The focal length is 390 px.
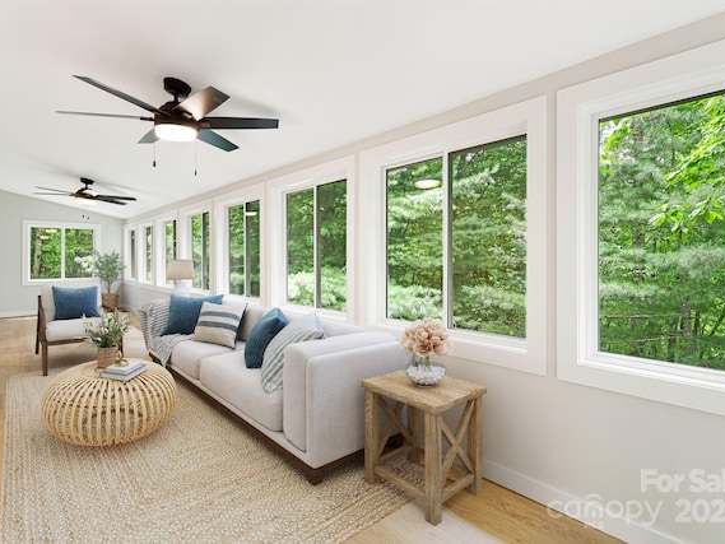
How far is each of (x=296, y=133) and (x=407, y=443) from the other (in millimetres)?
2739

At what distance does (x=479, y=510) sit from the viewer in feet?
6.97

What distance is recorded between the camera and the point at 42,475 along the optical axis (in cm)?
237

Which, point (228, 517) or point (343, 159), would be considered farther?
point (343, 159)

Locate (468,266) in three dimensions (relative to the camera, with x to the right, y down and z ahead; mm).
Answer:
(760, -37, 2820)

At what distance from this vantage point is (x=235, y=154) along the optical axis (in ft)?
14.5

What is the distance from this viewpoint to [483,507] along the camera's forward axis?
2149mm

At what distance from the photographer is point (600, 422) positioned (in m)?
1.99

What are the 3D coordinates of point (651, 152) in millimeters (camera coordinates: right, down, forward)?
(1480, -613, 2006)

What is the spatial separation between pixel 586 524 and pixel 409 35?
2.69 metres

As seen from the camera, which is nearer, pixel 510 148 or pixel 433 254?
pixel 510 148

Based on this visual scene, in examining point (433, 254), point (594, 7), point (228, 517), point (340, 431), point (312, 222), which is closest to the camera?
point (594, 7)

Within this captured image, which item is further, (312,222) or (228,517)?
(312,222)

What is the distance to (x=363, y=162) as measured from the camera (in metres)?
3.43

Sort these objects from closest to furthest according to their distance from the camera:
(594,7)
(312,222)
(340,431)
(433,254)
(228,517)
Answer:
(594,7)
(228,517)
(340,431)
(433,254)
(312,222)

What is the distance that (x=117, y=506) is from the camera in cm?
209

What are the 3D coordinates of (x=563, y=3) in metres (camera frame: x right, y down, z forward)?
(0.88, -1.17, 1.71)

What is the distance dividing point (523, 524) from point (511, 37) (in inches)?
97.3

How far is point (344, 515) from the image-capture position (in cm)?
204

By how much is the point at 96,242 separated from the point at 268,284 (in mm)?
7375

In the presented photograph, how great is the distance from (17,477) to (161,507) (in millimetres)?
1037

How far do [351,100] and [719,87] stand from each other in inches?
80.8

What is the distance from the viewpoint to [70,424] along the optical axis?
2.54 meters
